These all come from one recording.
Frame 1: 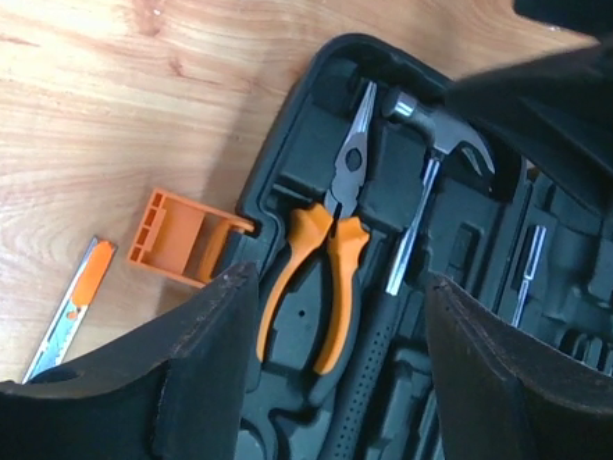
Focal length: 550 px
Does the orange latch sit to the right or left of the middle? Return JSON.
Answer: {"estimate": "left"}
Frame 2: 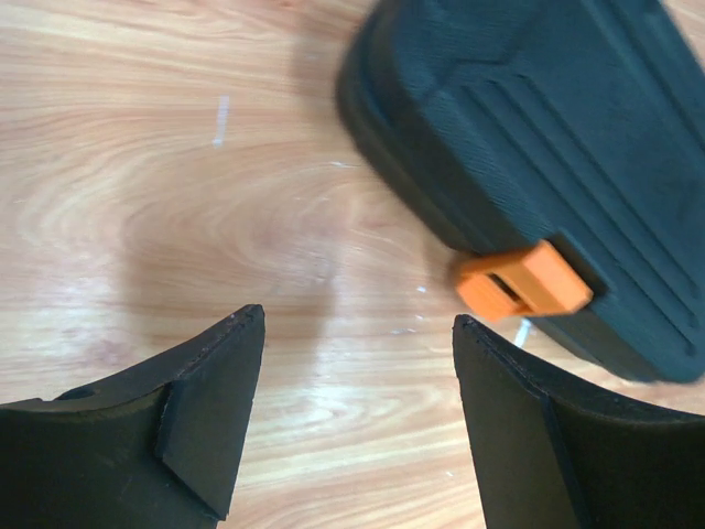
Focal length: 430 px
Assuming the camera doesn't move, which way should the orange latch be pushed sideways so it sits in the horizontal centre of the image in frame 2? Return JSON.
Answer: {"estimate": "left"}
